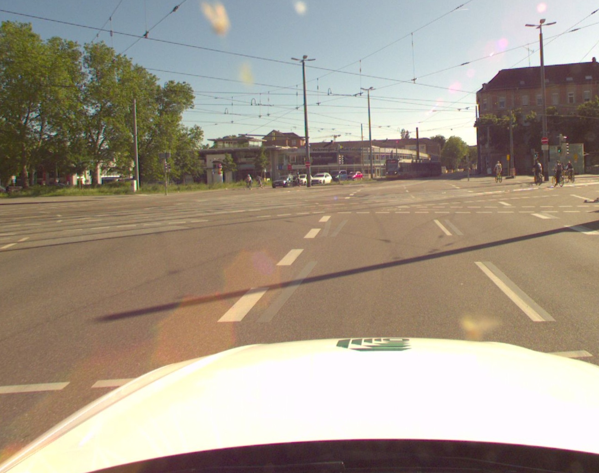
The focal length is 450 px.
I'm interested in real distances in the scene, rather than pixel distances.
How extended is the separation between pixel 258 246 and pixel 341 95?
575 inches

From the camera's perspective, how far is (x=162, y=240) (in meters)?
11.4

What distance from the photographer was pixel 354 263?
775 centimetres

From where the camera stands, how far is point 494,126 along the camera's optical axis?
222 ft

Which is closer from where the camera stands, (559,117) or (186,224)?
(186,224)

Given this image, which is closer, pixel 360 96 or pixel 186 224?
pixel 186 224

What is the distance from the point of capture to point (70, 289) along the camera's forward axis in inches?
279

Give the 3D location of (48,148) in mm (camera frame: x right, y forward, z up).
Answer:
(-34101, 66923, 12592)

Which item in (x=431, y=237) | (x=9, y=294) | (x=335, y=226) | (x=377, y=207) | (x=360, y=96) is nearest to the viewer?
(x=9, y=294)

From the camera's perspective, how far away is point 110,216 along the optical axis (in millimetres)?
20057

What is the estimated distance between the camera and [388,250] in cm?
878

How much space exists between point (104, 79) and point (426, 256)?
59.1m

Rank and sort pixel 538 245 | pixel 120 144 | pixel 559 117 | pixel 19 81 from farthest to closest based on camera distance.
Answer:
pixel 559 117, pixel 120 144, pixel 19 81, pixel 538 245

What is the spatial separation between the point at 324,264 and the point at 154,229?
7.45 m

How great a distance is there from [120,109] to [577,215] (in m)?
58.4

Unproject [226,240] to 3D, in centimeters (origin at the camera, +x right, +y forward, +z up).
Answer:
(-160, 1094, -5)

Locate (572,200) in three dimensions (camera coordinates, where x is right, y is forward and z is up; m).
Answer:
(11.85, 17.70, 1.43)

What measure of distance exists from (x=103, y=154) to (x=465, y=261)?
7162 centimetres

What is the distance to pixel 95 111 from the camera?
6681 centimetres

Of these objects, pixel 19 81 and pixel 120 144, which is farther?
pixel 120 144

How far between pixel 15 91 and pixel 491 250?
57.1 m

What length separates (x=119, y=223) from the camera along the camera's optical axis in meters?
16.1

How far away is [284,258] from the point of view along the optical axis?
8.56 metres
